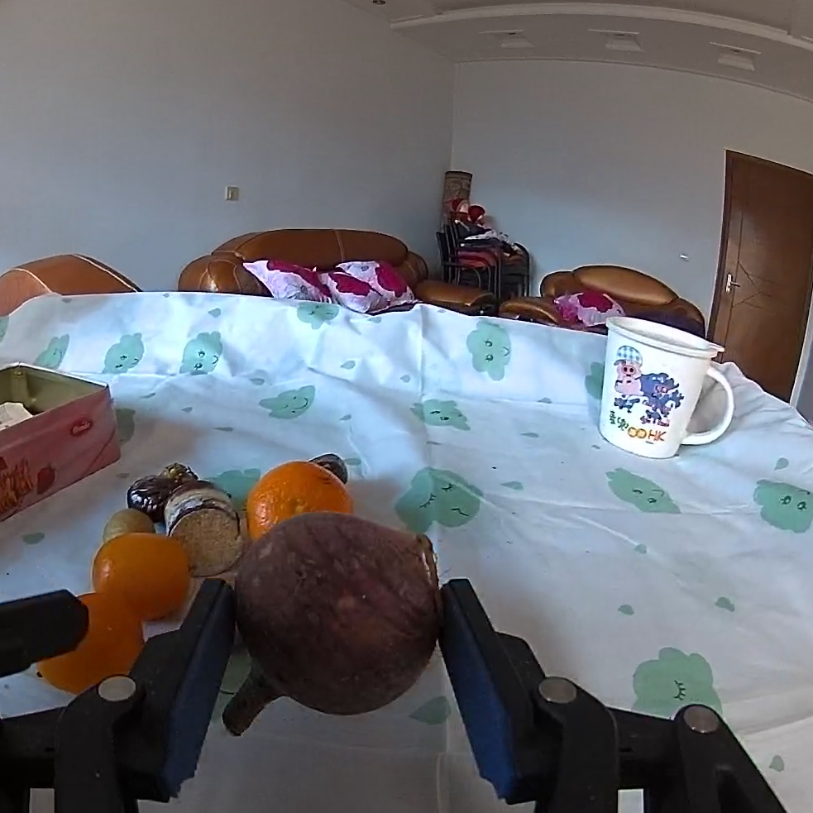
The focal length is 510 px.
the round dark-brown fruit at [337, 612] width estimate	4 centimeters.
camera proximity the white printed mug vs the round dark-brown fruit at [337, 612]	The round dark-brown fruit.
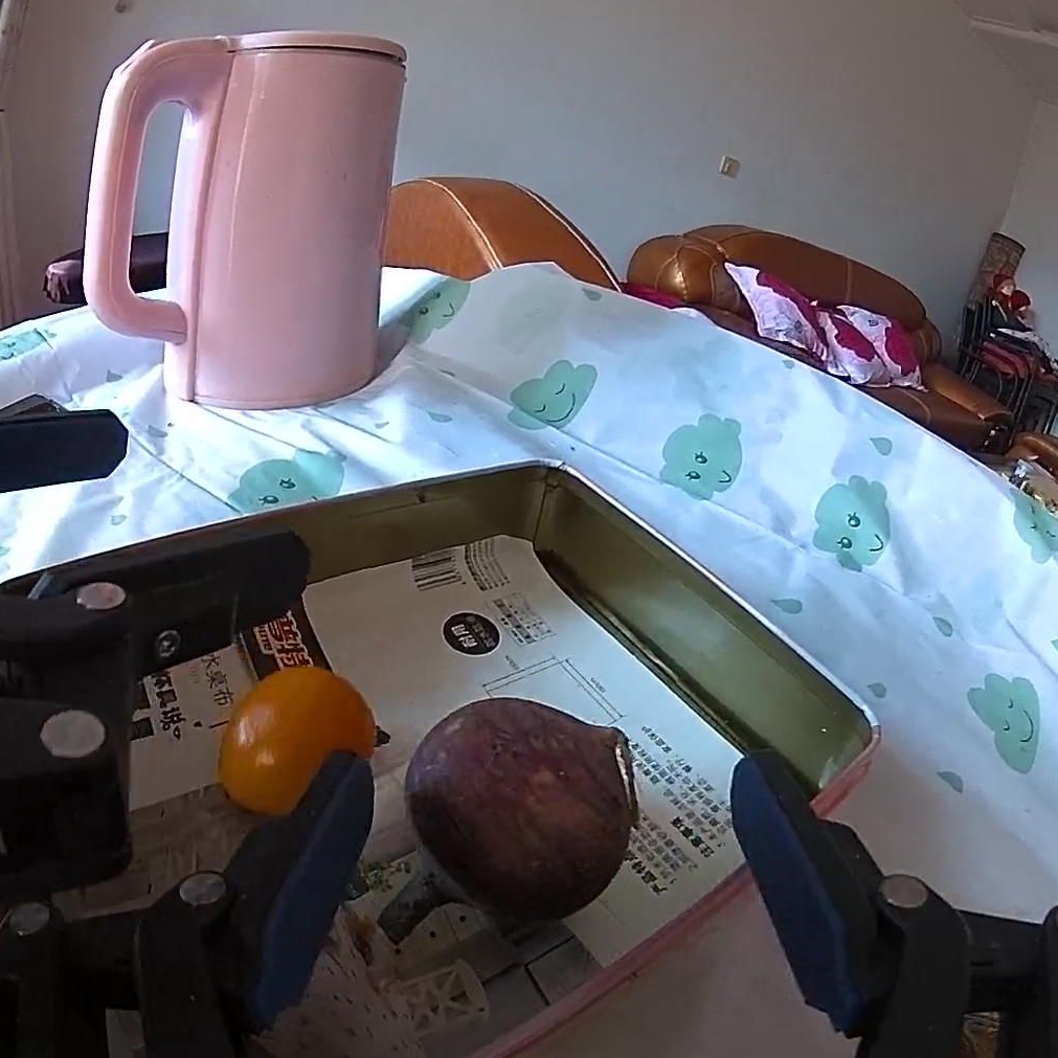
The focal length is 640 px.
camera proximity the round dark-brown fruit vs the orange at [306, 714]	The round dark-brown fruit.
